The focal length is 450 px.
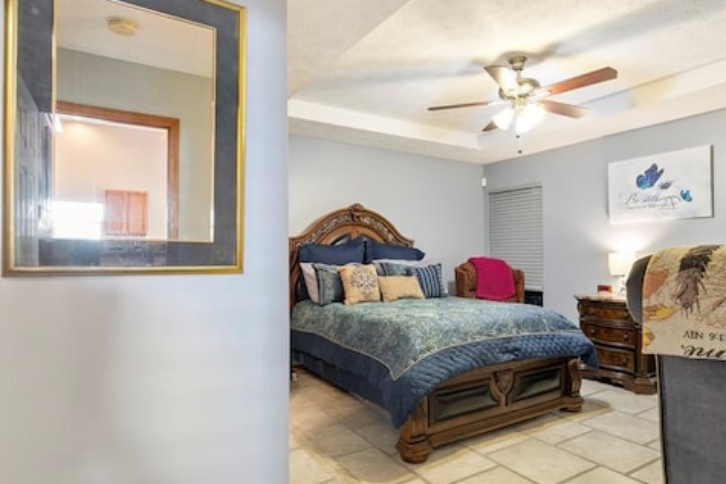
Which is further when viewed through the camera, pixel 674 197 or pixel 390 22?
pixel 674 197

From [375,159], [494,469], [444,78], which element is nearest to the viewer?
[494,469]

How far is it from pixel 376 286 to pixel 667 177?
9.52 ft

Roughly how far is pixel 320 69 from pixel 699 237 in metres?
3.55

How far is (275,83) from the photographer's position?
1.71m

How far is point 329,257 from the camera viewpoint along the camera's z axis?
15.2 feet

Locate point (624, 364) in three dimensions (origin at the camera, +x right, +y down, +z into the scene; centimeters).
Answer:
(228, 106, 372)

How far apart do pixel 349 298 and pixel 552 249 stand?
2.65 m

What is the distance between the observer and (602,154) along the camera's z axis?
457 cm

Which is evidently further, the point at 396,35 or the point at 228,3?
the point at 396,35

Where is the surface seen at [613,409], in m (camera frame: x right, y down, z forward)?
(1.89, 1.27, 3.24)

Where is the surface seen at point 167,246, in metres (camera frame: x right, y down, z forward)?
(-0.64, 0.01, 1.54)

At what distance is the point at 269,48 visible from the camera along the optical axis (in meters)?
1.71

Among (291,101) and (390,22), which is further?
(291,101)

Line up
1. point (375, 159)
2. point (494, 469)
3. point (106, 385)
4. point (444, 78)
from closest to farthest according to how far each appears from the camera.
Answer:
point (106, 385) < point (494, 469) < point (444, 78) < point (375, 159)

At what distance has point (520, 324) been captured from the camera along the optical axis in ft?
9.98

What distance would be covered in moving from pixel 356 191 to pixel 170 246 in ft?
12.2

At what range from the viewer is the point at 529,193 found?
546 cm

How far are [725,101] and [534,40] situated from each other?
1.87m

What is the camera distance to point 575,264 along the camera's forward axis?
486 centimetres

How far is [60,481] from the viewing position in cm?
138

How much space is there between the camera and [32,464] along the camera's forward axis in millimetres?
1348

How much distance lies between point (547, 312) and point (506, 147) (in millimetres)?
2492
